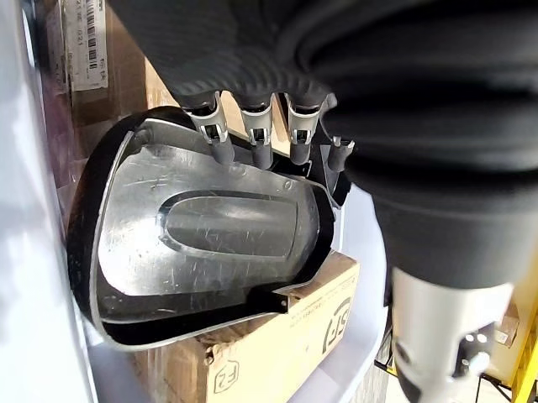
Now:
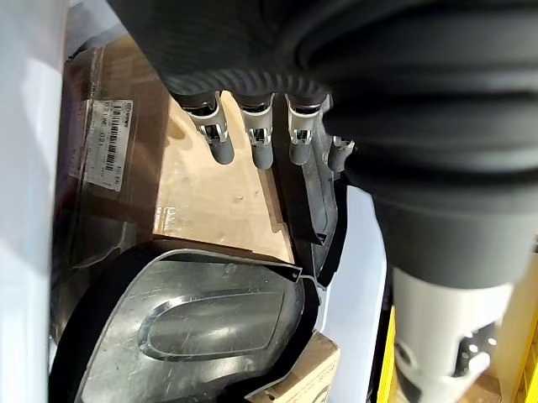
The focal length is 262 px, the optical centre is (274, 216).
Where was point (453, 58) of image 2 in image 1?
on the gripper
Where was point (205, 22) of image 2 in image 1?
on the gripper
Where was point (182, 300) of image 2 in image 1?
[194, 195]
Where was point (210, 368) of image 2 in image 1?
[234, 268]
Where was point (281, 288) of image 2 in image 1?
[293, 200]
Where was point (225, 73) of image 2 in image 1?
on the gripper
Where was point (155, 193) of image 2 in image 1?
[143, 74]
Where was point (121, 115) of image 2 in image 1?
[94, 1]
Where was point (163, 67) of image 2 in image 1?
on the gripper
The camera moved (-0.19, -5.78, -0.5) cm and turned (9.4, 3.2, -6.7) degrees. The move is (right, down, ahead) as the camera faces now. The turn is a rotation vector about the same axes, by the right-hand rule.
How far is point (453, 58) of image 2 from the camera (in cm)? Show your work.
Match in image 1: it moves with the camera, so can't triangulate
Estimated depth ≈ 4.0 cm
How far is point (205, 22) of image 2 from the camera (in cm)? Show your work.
Match in image 1: it moves with the camera, so can't triangulate
Estimated depth ≈ 6.0 cm
